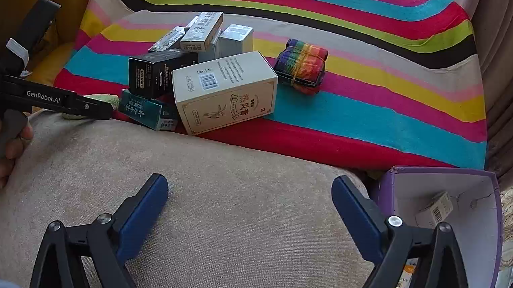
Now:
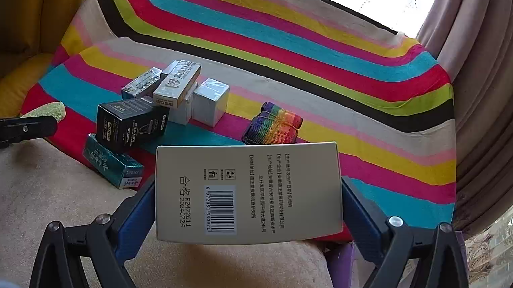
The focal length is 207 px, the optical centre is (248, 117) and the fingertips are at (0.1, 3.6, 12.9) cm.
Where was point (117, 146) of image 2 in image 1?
[151, 91]
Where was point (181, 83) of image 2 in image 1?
[206, 29]
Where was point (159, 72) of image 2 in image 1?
[182, 28]
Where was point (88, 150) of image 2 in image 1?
[123, 103]
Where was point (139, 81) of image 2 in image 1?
[164, 39]
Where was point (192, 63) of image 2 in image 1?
[214, 13]
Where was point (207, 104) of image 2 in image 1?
[233, 45]
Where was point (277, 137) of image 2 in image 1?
[305, 66]
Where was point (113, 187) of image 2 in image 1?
[149, 132]
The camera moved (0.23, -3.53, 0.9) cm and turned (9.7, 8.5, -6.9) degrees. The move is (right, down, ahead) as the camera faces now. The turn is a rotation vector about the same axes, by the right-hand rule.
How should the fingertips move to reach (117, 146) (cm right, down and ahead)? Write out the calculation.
In image 1: (151, 91)
Lens distortion: too large to triangulate
Estimated depth ≈ 16.4 cm
Right of the camera ≈ -12.3 cm
Down from the camera ≈ 2.7 cm
From the fingertips = (right, down, depth) − fingertips = (-12.3, 2.7, 16.4) − (0.1, 3.6, 12.9) = (-12.4, -0.9, 3.5) cm
If I closed now, would that point be between the fingertips? no
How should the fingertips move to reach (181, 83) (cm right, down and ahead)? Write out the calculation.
In image 1: (206, 29)
Lens distortion: too large to triangulate
Estimated depth ≈ 22.6 cm
Right of the camera ≈ -7.7 cm
Down from the camera ≈ -3.9 cm
From the fingertips = (right, down, depth) − fingertips = (-7.7, -3.9, 22.6) − (0.1, 3.6, 12.9) = (-7.8, -7.5, 9.7) cm
If I closed now, would that point be between the fingertips? no
